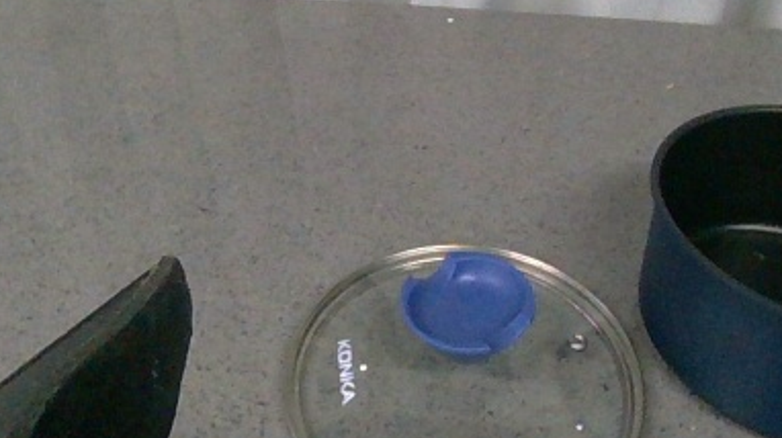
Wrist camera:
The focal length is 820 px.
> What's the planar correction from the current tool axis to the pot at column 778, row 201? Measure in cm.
Right: 19.1 cm, down: 20.6 cm.
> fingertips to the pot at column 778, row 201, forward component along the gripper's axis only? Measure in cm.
30.6 cm.
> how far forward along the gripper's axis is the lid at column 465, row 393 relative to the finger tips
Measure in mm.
189 mm.
